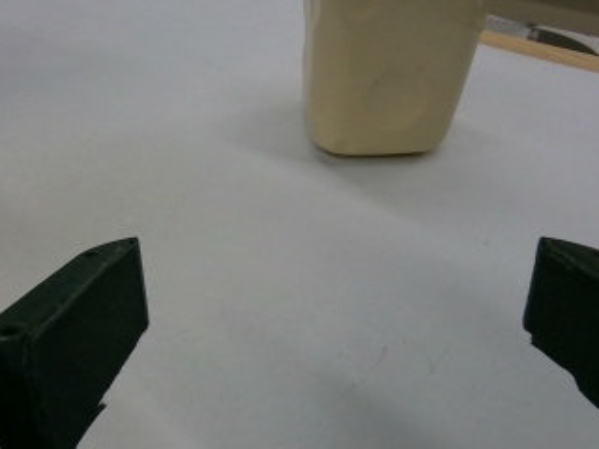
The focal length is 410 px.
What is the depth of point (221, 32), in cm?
37.1
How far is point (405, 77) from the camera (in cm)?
20.1
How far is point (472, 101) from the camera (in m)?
0.29
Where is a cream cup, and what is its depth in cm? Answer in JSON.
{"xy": [390, 75], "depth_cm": 20.0}
